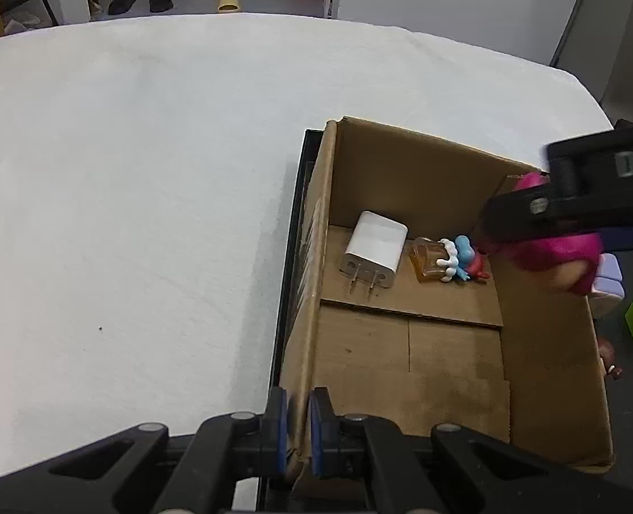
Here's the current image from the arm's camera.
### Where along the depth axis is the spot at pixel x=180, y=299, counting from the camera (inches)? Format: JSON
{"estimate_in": 11.0}

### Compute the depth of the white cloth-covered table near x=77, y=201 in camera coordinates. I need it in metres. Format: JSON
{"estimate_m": 0.325}

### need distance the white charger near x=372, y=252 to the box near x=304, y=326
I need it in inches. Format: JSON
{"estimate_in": 4.8}

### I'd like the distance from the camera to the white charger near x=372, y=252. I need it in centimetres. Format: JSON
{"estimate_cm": 27.7}

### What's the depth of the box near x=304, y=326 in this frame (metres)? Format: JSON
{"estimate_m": 0.165}

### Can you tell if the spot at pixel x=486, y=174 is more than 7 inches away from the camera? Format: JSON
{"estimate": true}

